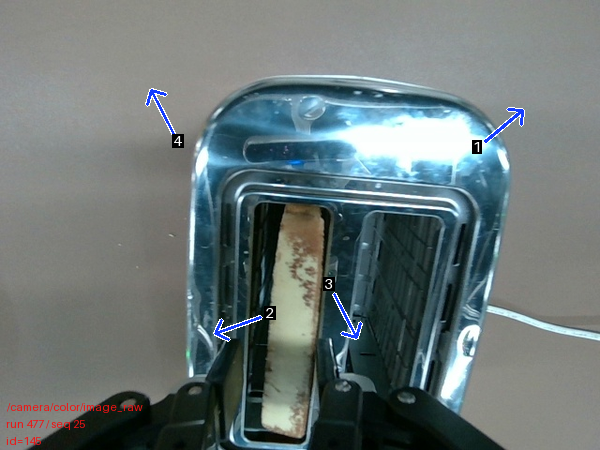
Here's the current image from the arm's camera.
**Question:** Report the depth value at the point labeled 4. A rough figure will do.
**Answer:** About 322 mm.

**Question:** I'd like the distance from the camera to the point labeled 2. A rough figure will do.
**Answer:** About 185 mm.

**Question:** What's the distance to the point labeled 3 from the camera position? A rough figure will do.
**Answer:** About 305 mm.

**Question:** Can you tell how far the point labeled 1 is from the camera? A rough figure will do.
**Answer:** About 323 mm.

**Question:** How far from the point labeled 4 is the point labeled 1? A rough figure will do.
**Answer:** About 333 mm.

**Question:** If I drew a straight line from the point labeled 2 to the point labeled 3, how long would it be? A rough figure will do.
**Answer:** About 155 mm.

